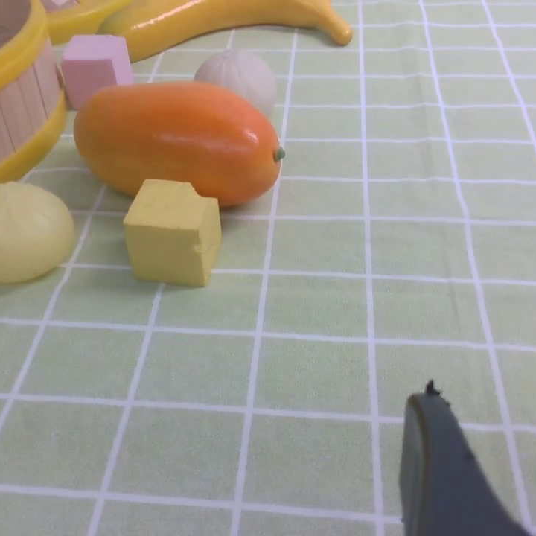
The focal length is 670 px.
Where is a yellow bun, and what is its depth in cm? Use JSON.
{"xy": [10, 233], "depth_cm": 30.5}
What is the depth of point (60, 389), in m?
0.278
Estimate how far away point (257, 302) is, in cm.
30.1
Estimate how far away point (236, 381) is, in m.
0.272
